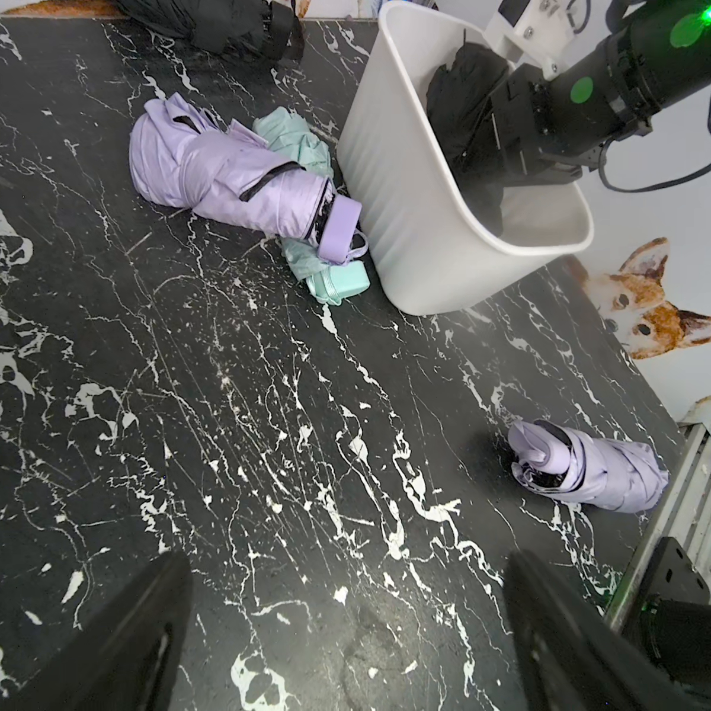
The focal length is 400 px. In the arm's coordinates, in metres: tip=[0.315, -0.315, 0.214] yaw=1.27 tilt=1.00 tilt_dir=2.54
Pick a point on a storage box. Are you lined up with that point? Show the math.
Storage box: pixel (410, 204)
Spot straight below the gripper: (223, 563)
Gap right in the image ≈ 0.103 m
Gap up in the image ≈ 0.246 m
Image right, in the arm's axes = (cos(yaw), sin(yaw)) = (cos(1.27), sin(1.27)) = (0.296, 0.955)
Image up, in the arm's axes = (-sin(yaw), cos(yaw)) = (-0.955, 0.296)
Move = gap right · image right + gap up · image up = 0.103 · (0.296, 0.955) + 0.246 · (-0.955, 0.296) = (-0.204, 0.171) m
Target = tip + move = (0.315, -0.315) + (-0.204, 0.171) = (0.111, -0.144) m
Length of the move = √((-0.204)² + 0.171²) = 0.266 m
Lined up (within 0.02 m)? 0.266 ≥ 0.02, so no
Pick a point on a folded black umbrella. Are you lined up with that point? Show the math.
Folded black umbrella: pixel (456, 92)
Spot straight below the gripper: (223, 563)
Gap right in the image ≈ 0.129 m
Gap up in the image ≈ 0.334 m
Image right, in the arm's axes = (cos(yaw), sin(yaw)) = (cos(1.27), sin(1.27)) = (0.296, 0.955)
Image up, in the arm's axes = (-sin(yaw), cos(yaw)) = (-0.955, 0.296)
Move = gap right · image right + gap up · image up = 0.129 · (0.296, 0.955) + 0.334 · (-0.955, 0.296) = (-0.281, 0.222) m
Target = tip + move = (0.315, -0.315) + (-0.281, 0.222) = (0.034, -0.093) m
Length of the move = √((-0.281)² + 0.222²) = 0.358 m
Lined up (within 0.02 m)? 0.358 ≥ 0.02, so no
